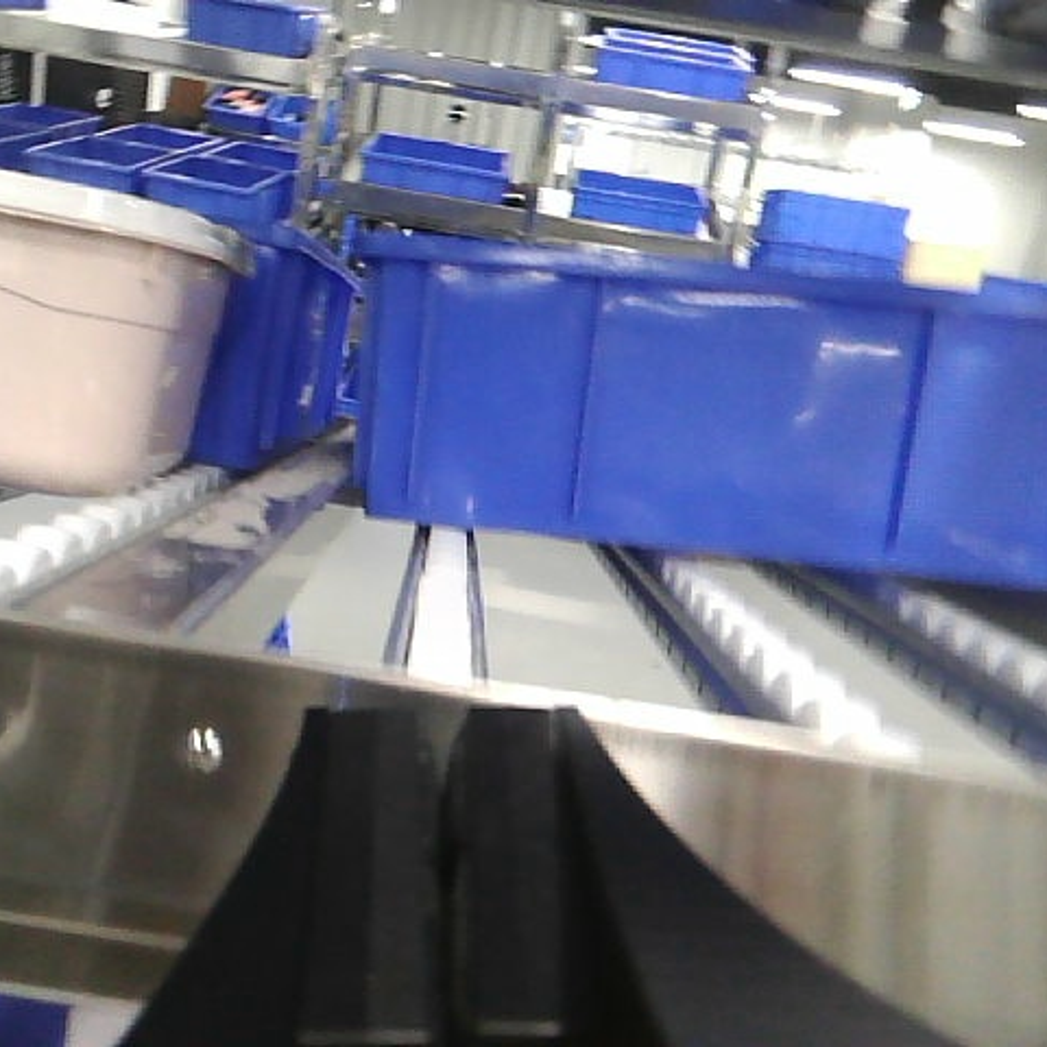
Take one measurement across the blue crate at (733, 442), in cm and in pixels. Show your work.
Real size ≈ 16.1 cm
Opposite edges: (725, 552), (748, 272)
Size in the image = sqrt((748 - 725)^2 + (552 - 272)^2) = 281 px
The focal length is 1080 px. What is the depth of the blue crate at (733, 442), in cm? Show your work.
Depth = focal length * real size / size in the image = 1080 * 16.1 / 281 = 61.9 cm
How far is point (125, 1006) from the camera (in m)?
0.262
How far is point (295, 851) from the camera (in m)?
0.088
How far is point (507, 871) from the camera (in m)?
0.088
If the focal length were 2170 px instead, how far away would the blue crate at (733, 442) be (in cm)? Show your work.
Depth = focal length * real size / size in the image = 2170 * 16.1 / 281 = 124.3 cm
